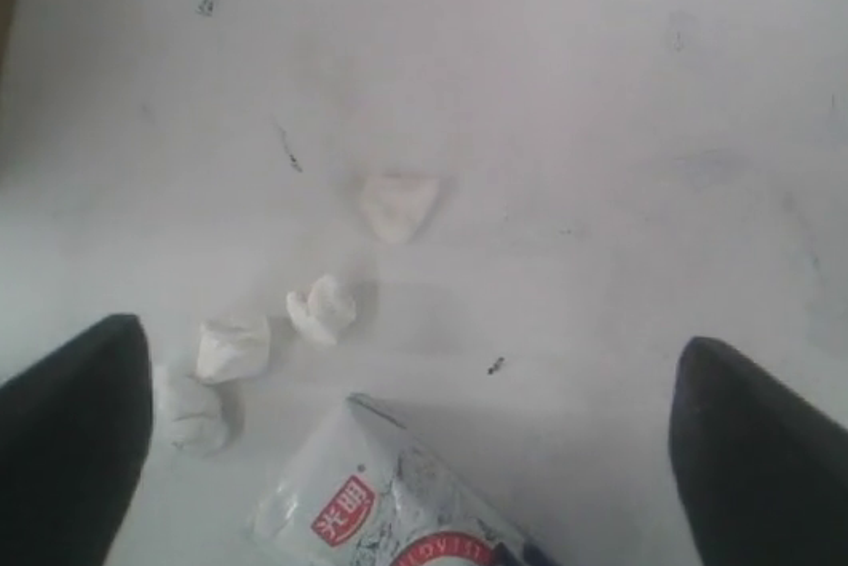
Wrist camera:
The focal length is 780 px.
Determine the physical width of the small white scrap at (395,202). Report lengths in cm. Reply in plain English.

Side to side, the width of the small white scrap at (395,202) is about 2.4 centimetres.

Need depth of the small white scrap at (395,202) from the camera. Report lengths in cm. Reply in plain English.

The small white scrap at (395,202) sits 27.3 centimetres from the camera.

